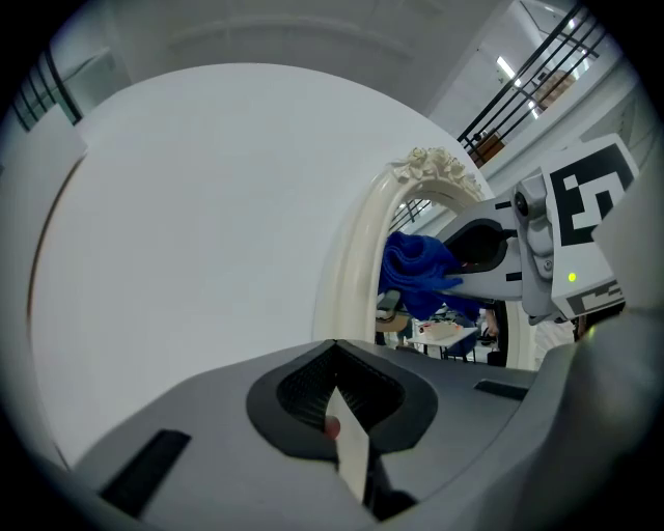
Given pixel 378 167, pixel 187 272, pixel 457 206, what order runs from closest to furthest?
1. pixel 187 272
2. pixel 378 167
3. pixel 457 206

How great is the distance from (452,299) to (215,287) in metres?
0.22

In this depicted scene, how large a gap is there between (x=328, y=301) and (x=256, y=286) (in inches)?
2.48

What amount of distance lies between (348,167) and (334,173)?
27 millimetres

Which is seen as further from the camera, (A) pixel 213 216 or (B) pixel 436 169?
(B) pixel 436 169

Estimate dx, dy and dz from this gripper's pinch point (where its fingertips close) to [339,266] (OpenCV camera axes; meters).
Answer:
(-0.002, -0.051, 0.029)

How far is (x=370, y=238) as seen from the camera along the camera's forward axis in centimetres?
15.1

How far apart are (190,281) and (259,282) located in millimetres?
66

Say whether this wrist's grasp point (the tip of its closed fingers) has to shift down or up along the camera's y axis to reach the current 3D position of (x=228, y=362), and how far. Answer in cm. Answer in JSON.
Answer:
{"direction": "down", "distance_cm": 2.8}

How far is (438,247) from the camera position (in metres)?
0.13

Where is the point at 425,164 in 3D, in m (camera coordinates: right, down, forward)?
(0.153, -0.164, 0.211)

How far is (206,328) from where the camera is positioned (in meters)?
0.10

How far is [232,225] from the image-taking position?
134mm

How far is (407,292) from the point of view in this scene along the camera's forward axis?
0.497 feet

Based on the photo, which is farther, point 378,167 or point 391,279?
point 378,167

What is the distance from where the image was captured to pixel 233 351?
0.348 feet

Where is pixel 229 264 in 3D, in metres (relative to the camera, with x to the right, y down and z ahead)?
(-0.092, 0.002, 0.124)

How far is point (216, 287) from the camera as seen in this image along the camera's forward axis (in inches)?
4.57

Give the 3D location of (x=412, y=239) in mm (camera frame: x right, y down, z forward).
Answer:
(77, -24, 142)

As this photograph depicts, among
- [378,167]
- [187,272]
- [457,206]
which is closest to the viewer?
[187,272]

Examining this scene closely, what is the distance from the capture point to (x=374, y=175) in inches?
7.79

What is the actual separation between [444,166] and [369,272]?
266mm

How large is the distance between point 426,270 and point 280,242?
13.9 centimetres

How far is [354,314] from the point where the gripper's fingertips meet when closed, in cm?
2.1

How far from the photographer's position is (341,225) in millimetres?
158

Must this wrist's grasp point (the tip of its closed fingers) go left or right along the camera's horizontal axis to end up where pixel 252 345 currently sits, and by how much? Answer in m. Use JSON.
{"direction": "left", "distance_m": 0.074}
